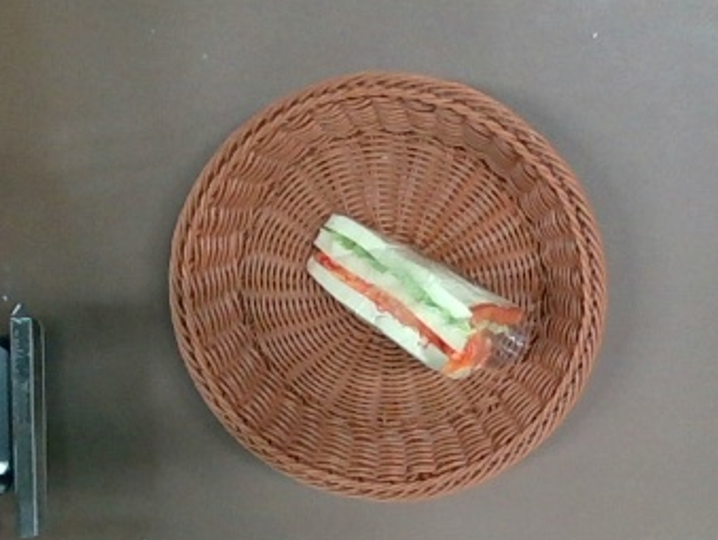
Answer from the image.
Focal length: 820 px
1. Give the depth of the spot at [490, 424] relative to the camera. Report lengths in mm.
588 millimetres
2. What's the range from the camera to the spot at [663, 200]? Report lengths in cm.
57.5 centimetres
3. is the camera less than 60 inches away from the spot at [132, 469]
yes
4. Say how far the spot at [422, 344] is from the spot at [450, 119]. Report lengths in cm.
15.1 centimetres
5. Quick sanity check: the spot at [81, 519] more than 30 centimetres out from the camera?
yes
